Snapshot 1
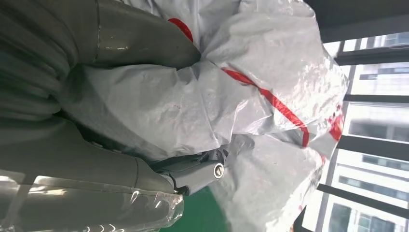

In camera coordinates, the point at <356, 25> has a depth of 31 centimetres.
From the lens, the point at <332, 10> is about 34 centimetres away.
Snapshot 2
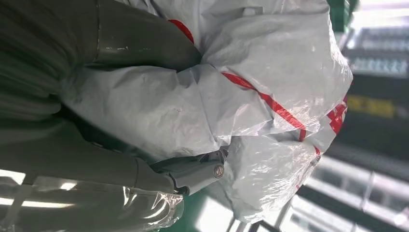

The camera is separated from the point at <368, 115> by 30 centimetres.
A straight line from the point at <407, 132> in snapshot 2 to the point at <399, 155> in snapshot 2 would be 3 centimetres long.
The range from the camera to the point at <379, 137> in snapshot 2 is 28 centimetres.
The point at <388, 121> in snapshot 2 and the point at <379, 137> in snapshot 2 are 3 centimetres apart.
